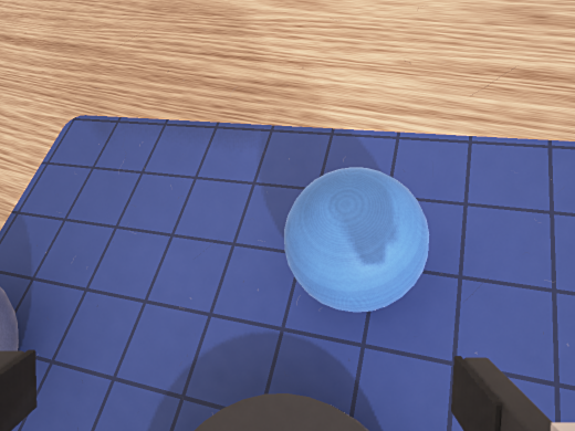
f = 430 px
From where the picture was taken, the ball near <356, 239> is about 16.6 cm away.
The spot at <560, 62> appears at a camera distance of 25.6 cm.
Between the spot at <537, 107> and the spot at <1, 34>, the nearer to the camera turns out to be the spot at <537, 107>.
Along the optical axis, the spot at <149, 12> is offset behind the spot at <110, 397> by 16.0 cm.
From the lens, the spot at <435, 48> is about 28.6 cm away.
